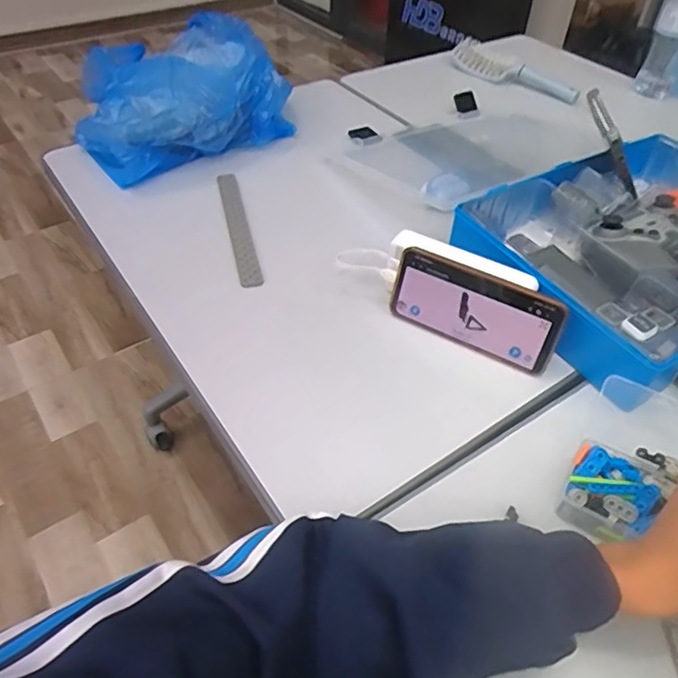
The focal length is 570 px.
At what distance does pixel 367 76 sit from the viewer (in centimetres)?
104.3

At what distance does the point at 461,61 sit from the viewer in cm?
102.7

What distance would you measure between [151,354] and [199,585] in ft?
3.51

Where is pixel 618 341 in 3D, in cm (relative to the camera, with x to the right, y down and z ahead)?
(24.2, 0.2, 49.0)

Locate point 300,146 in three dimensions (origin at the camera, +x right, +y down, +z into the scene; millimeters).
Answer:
(-55, -275, 809)

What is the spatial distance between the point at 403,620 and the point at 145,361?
3.659ft

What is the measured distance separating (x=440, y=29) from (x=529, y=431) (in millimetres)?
1918

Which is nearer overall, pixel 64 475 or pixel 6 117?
pixel 64 475

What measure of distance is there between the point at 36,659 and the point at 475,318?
421 millimetres

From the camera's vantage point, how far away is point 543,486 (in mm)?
474

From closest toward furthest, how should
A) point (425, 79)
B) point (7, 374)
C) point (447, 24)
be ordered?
point (425, 79), point (7, 374), point (447, 24)

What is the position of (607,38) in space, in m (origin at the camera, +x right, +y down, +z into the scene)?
(0.992, -1.107, 2.076)

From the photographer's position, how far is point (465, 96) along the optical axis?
90.0 centimetres

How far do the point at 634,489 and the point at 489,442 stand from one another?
11.3cm

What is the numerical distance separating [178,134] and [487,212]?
40.4cm

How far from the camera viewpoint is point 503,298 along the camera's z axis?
0.51m

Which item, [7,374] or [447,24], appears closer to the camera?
[7,374]

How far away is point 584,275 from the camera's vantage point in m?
0.60

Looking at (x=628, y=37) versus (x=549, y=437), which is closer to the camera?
(x=549, y=437)

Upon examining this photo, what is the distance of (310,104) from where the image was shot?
833 millimetres

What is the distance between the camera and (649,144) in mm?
758

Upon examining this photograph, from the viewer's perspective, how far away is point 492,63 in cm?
100.4

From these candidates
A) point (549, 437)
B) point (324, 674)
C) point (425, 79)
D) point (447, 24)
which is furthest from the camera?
point (447, 24)
